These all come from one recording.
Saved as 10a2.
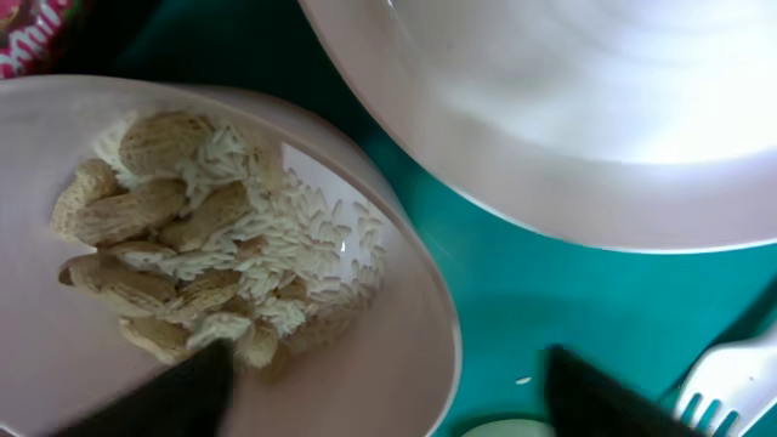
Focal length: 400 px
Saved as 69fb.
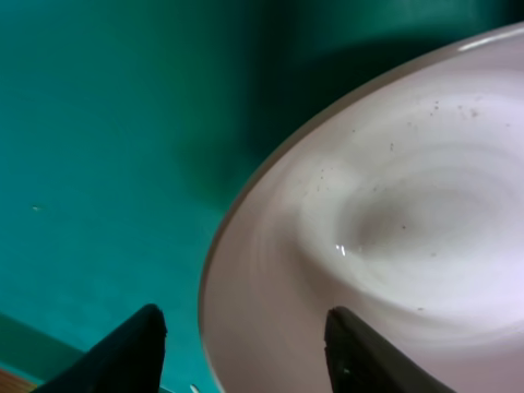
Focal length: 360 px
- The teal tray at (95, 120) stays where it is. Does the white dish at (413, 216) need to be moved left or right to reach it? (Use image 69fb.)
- left
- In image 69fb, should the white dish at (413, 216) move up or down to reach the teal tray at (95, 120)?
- up
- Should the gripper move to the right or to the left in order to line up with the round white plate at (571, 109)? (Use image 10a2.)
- right
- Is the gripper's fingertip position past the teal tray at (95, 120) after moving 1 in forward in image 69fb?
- nope
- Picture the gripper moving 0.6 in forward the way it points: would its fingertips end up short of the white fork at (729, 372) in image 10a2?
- yep
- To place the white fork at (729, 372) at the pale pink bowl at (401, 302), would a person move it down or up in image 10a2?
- up
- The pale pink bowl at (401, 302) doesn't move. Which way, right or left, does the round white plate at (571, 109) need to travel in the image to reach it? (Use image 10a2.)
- left
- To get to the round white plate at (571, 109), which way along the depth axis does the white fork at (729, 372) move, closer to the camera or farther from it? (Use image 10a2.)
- closer
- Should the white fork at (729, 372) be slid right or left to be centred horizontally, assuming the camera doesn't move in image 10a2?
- left
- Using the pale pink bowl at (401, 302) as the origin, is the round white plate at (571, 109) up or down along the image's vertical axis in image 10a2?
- up
